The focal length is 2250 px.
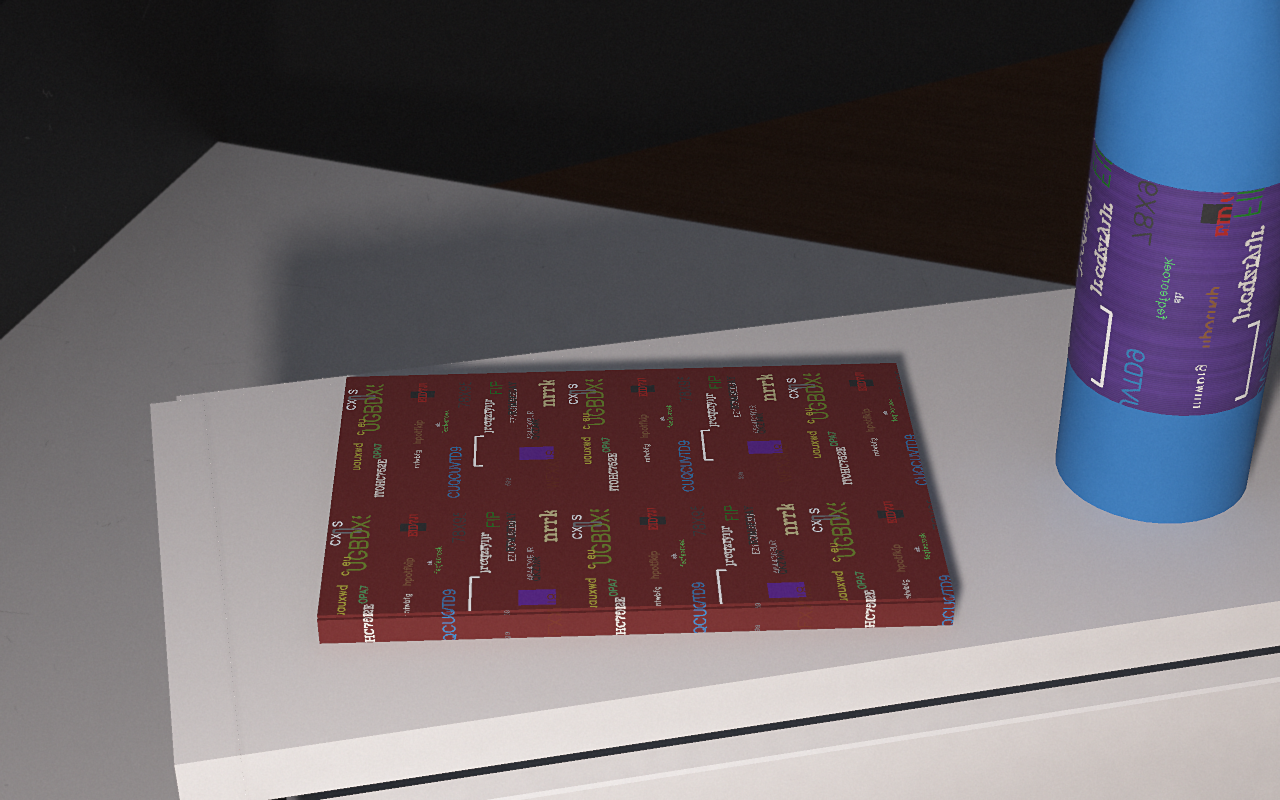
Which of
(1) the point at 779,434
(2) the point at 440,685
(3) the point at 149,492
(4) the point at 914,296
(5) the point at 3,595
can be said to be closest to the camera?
(2) the point at 440,685

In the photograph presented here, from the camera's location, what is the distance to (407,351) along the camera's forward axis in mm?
1310

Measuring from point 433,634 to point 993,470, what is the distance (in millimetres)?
190

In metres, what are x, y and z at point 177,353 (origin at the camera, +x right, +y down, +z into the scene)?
(-0.270, -0.027, 1.309)

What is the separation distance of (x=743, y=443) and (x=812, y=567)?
66mm

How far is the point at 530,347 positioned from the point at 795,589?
2.234 ft

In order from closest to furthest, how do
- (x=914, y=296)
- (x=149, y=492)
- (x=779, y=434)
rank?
(x=779, y=434), (x=149, y=492), (x=914, y=296)

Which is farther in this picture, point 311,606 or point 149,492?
point 149,492

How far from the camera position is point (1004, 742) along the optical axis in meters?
0.647

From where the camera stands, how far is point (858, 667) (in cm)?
63.5

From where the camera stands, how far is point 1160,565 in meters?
0.670

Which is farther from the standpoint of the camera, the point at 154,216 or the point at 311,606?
the point at 154,216

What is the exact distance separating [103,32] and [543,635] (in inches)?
32.90

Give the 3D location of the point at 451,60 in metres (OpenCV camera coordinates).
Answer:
(-0.229, -0.413, 2.728)

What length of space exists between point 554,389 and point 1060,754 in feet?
0.658

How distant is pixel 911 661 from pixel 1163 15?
7.58 inches

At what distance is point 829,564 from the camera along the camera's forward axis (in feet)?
2.152

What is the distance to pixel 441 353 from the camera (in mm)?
1308

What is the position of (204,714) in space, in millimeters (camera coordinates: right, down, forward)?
(-120, 86, 616)

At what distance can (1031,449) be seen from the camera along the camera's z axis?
721 millimetres

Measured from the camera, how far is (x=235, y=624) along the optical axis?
0.649 m

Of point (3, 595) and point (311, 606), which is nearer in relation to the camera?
point (311, 606)

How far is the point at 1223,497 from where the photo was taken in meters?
0.688
